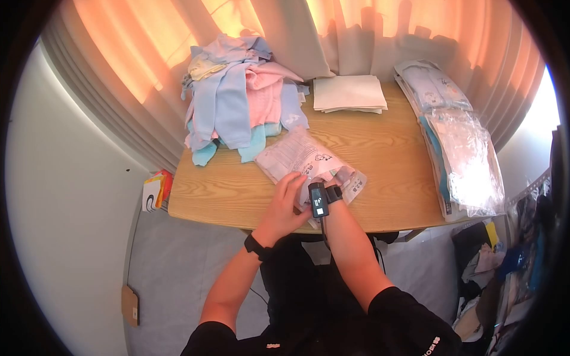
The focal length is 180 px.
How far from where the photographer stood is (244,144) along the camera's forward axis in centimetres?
58.5

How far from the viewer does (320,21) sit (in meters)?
0.426

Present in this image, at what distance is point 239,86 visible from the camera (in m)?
0.466

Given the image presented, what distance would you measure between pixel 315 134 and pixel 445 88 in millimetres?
546

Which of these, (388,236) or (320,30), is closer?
(320,30)

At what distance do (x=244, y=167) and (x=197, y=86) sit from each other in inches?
12.40

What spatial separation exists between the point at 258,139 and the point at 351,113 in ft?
1.092

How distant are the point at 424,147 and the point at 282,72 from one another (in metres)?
0.530

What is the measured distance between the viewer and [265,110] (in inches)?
22.15

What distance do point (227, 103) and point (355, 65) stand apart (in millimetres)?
514

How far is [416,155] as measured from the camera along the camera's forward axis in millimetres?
452

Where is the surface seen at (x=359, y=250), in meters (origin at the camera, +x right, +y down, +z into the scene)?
(0.148, 0.146, 0.325)

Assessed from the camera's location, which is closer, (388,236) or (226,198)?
(226,198)

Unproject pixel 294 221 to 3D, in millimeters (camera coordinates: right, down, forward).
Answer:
(20, 94, 387)

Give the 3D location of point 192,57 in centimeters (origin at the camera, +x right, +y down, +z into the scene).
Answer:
(-40.0, -51.2, 58.5)

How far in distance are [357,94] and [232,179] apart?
51.5 cm

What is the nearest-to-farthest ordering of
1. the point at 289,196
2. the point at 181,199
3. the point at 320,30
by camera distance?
the point at 289,196 → the point at 320,30 → the point at 181,199

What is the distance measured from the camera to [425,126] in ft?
1.378

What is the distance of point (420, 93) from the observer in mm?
459

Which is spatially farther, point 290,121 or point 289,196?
point 290,121

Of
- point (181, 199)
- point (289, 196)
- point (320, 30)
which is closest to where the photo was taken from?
point (289, 196)

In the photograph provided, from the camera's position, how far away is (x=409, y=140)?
47.7 cm

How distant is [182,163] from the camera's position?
64.1cm
